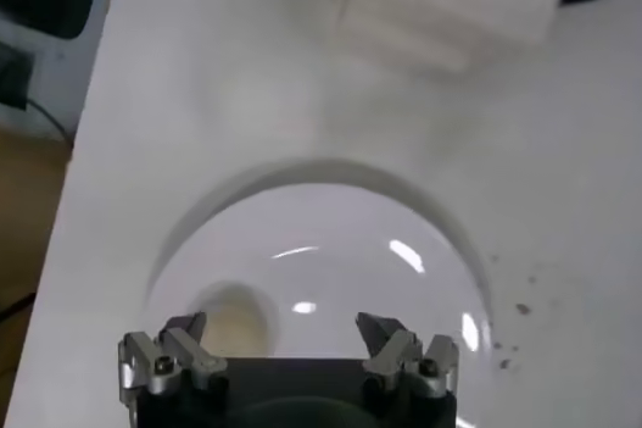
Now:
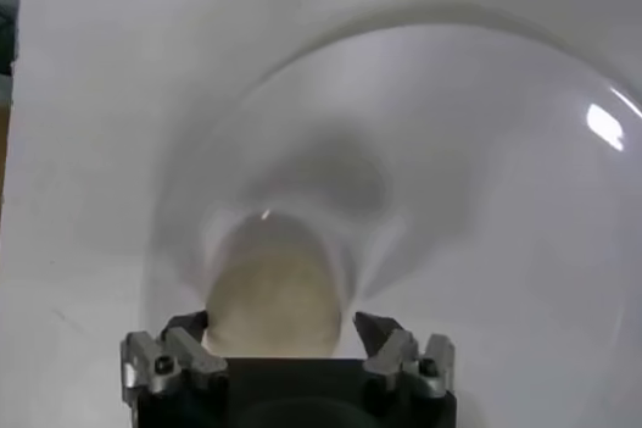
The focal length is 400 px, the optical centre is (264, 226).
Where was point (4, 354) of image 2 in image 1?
[33, 355]
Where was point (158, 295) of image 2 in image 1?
[149, 324]
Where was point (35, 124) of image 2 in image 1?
[77, 201]
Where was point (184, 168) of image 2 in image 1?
[174, 240]
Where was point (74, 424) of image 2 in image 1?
[77, 409]
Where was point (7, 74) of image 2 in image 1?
[18, 107]
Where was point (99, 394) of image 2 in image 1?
[98, 388]
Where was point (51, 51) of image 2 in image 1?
[94, 155]
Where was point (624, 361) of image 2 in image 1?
hidden
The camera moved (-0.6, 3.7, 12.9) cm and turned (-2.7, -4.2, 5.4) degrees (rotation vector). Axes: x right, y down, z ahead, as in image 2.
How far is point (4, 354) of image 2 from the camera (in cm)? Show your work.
Match in image 1: (33, 355)
Lens distortion: small
With the camera's turn undone = (33, 355) rotated by (2.7, 4.2, -5.4) degrees = (85, 349)
Disparity in x = 85 - 4 = 81 px
Pixels from centre = 85 - 264 = -179 px
Depth = (focal length * move right - pixels from centre * move ahead) / disparity = (400 * (-0.6) - (-179) * 12.9) / 81 = (-240 - (-2309.1)) / 81 = 2069.1 / 81 = 25.5 cm
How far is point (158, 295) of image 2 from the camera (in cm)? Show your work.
Match in image 1: (149, 324)
Lens distortion: small
With the camera's turn undone = (149, 324) rotated by (2.7, 4.2, -5.4) degrees = (190, 311)
Disparity in x = 190 - 158 = 32 px
Pixels from centre = 190 - 264 = -74 px
Depth = (focal length * move right - pixels from centre * move ahead) / disparity = (400 * (-0.6) - (-74) * 12.9) / 32 = (-240 - (-954.6)) / 32 = 714.6 / 32 = 22.3 cm
